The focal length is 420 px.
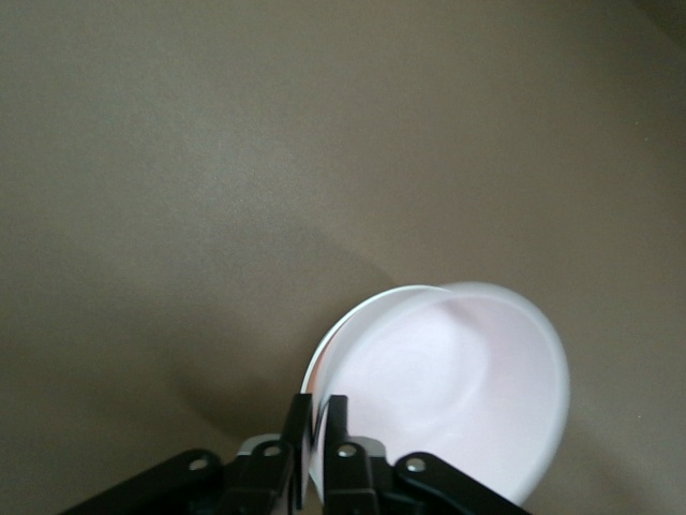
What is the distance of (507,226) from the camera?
0.856 ft

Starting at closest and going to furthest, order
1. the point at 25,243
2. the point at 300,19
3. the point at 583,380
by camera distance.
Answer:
1. the point at 25,243
2. the point at 300,19
3. the point at 583,380

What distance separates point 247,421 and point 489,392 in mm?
128

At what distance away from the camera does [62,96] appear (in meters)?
0.198

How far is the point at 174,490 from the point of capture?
0.099 metres

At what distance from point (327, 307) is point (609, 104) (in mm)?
239

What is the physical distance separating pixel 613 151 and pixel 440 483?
27.6 cm

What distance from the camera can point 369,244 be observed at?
0.780 feet

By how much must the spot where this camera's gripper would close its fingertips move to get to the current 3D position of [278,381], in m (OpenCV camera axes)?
(-0.026, 0.002, 0.059)

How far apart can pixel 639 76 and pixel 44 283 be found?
1.276ft

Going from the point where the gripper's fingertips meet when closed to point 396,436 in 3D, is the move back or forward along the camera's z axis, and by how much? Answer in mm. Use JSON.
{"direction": "forward", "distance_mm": 50}

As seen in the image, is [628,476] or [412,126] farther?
[628,476]

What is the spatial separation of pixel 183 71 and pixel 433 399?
0.215 metres

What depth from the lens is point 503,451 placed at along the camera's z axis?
20.3 cm

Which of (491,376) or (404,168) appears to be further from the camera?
(404,168)

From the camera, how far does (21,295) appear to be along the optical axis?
7.60 inches

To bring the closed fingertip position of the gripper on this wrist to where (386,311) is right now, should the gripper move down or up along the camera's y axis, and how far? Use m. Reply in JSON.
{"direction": "up", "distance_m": 0.037}

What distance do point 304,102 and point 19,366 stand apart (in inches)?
7.55

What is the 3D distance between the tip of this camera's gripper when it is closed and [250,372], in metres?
0.069

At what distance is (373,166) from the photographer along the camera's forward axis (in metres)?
0.239

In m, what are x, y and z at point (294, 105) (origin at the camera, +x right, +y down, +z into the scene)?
(-0.029, -0.086, 0.227)

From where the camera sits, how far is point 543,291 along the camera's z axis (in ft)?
0.878

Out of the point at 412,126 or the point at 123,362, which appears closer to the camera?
the point at 123,362

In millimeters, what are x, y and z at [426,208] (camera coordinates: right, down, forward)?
(47, -32, 247)

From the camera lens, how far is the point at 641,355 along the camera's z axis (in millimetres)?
288

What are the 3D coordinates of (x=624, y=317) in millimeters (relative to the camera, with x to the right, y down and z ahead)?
(192, 38, 284)

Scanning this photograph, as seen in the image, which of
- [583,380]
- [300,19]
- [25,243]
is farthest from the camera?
[583,380]
